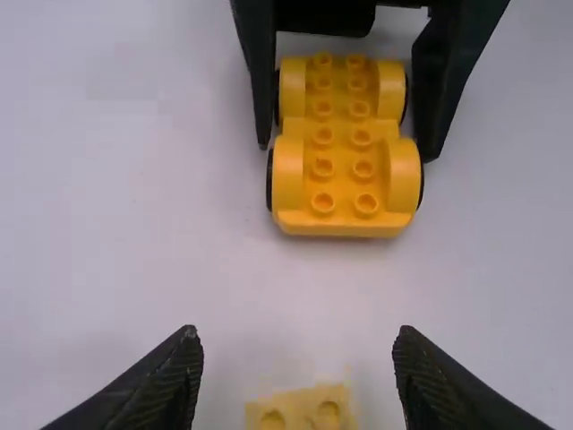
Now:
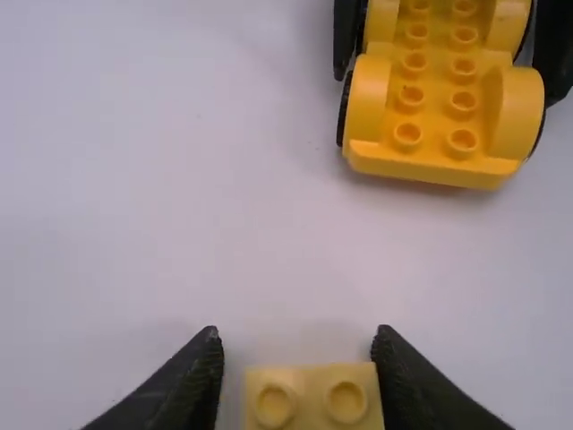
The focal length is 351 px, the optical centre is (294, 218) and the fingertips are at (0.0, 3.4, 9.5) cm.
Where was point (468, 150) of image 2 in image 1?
[371, 212]
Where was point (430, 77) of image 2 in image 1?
[336, 149]
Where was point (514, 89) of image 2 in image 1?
[398, 158]
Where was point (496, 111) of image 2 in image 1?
[388, 177]
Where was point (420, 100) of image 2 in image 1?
[330, 171]
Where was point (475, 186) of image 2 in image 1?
[381, 236]
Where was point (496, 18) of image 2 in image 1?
[381, 96]
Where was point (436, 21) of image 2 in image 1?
[337, 97]
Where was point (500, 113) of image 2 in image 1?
[391, 179]
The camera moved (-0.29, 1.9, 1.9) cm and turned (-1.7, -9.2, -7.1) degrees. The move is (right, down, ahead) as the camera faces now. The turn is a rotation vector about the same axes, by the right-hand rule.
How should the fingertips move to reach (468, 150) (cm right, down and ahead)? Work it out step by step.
In image 1: (371, 212)
Lens distortion: small
Corrected for the turn = (371, 212) rotated by (1.7, 9.2, 7.1) degrees = (434, 215)
Disparity in y = 215 - 150 = 65 px
Pixels from centre = 215 - 218 = -3 px
Depth = (focal length × move down - pixels from centre × move ahead) / disparity = (351 × 1.9 - (-3) × 1.9) / 65 = (666.9 - (-5.7)) / 65 = 672.6 / 65 = 10.3 cm
Right of the camera = (x - centre x) × depth / focal length = (468 - 294) × 10.3 / 351 = 5.1 cm
Down from the camera = (y - centre y) × depth / focal length = (150 - 218) × 10.3 / 351 = -2.0 cm
From the fingertips = (right, down, depth) - fingertips = (5.1, -2.0, 10.3) - (0.0, 3.4, 9.5) = (5.1, -5.4, 0.8) cm
Would closing now pinch that exact spot? no
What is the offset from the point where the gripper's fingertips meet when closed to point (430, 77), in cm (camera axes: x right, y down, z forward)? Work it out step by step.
In image 1: (336, 149)
Lens distortion: small
Corrected for the turn = (336, 149) rotated by (1.7, 9.2, 7.1) degrees = (404, 145)
Disparity in y = 145 - 77 = 68 px
Pixels from centre = 145 - 218 = -73 px
Depth = (focal length × move down - pixels from centre × move ahead) / disparity = (351 × 1.9 - (-73) × 1.9) / 68 = (666.9 - (-138.7)) / 68 = 805.6 / 68 = 11.8 cm
Right of the camera = (x - centre x) × depth / focal length = (430 - 294) × 11.8 / 351 = 4.6 cm
Down from the camera = (y - centre y) × depth / focal length = (77 - 218) × 11.8 / 351 = -4.7 cm
From the fingertips = (right, down, depth) - fingertips = (4.6, -4.7, 11.8) - (0.0, 3.4, 9.5) = (4.6, -8.1, 2.3) cm
Would closing now pinch that exact spot? no
